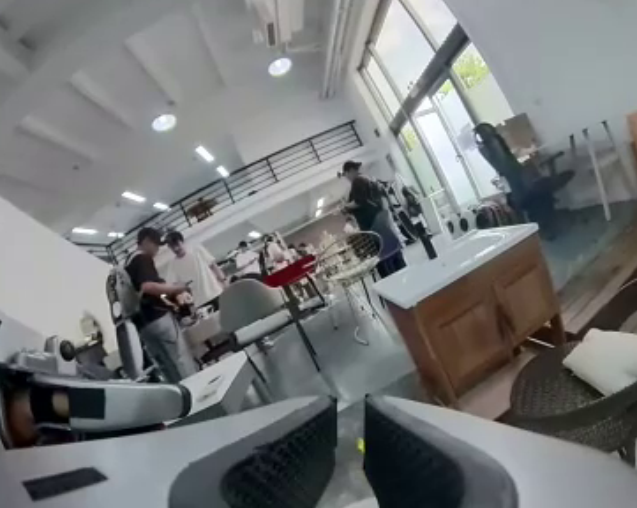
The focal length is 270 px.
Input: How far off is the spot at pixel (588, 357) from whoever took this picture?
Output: 1.6 feet
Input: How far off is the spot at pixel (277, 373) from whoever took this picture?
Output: 7.2 feet
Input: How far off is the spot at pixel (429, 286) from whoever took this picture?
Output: 2.7 feet
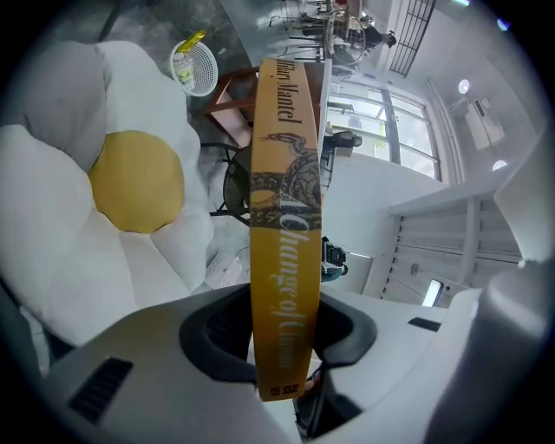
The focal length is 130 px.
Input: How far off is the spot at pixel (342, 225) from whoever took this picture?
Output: 9.8 feet
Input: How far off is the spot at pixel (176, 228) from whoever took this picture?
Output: 1.6 feet
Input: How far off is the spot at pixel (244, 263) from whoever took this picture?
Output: 6.8 feet
